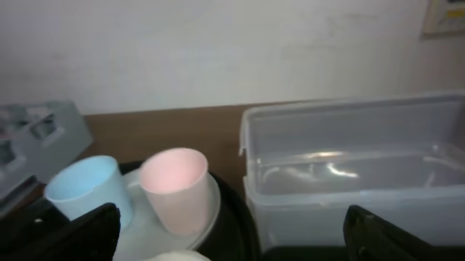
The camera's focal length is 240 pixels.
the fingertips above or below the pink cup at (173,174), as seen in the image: below
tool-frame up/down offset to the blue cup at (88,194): 9.2 centimeters down
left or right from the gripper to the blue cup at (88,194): left
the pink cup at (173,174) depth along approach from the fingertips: 17.8 centimeters
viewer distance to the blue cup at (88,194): 24.4 centimeters
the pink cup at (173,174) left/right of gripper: left
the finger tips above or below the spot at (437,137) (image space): below
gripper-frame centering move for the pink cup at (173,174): 7.4 centimeters to the left / 10.5 centimeters down
